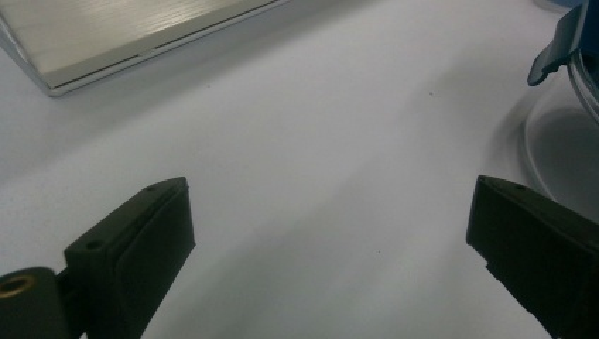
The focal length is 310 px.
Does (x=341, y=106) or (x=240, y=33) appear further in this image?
(x=240, y=33)

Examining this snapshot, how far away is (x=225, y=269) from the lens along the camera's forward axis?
134 millimetres

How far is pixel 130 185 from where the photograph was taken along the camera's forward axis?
0.149 m

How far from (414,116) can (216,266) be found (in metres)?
0.140

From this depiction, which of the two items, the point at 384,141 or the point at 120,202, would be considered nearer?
the point at 120,202

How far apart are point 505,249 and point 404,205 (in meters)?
0.077

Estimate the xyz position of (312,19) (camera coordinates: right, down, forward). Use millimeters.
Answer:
(10, -112, 227)

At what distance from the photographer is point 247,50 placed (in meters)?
0.204

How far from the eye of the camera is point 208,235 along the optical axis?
0.140 m

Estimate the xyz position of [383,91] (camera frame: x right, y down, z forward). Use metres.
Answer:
(0.053, -0.050, 0.196)

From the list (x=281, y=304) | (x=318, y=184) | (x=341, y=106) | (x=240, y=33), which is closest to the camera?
(x=281, y=304)

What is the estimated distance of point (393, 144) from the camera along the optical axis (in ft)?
0.573

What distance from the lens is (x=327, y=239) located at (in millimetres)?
144

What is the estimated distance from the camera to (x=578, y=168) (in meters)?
0.176

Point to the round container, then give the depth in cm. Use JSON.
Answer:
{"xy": [564, 127], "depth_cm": 19.1}

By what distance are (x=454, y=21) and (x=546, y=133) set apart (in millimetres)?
113

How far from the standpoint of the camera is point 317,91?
191 millimetres

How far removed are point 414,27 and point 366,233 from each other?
0.173m
